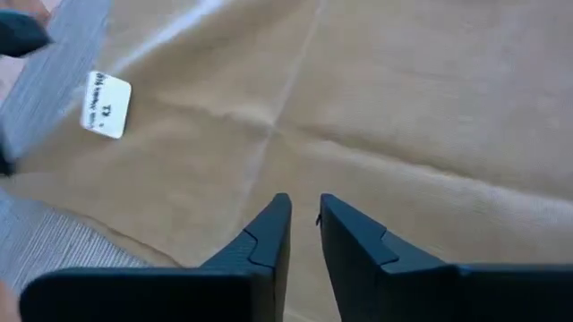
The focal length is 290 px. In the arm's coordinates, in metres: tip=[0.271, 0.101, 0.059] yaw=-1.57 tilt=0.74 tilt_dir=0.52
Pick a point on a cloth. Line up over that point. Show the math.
Cloth: at (389, 102)
Where the gripper would land: (353, 221)
Gap right in the picture ≈ 0.026 m
Gap up in the picture ≈ 0.072 m
Picture right, in the arm's axes = (cos(yaw), sin(yaw)) = (cos(-1.57), sin(-1.57)) = (0.001, -1.000)
Picture up, in the arm's axes = (-sin(yaw), cos(yaw)) = (1.000, 0.001)
Move = gap right × picture right + gap up × picture up = 0.026 × (0.001, -1.000) + 0.072 × (1.000, 0.001) = (0.072, -0.026) m
Target = tip + move = (0.271, 0.101) + (0.072, -0.026) = (0.343, 0.075) m
Distance to move = √(0.072² + (-0.026)²) = 0.077 m
Lined up before the move (within 0.02 m)? 0.077 ≥ 0.02, so no
